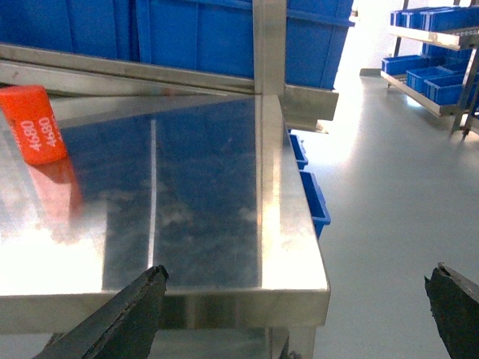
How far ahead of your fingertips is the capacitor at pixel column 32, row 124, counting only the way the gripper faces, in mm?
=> 286 millimetres.
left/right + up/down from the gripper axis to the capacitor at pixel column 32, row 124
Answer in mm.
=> Left: 282 millimetres; down: 40 millimetres.
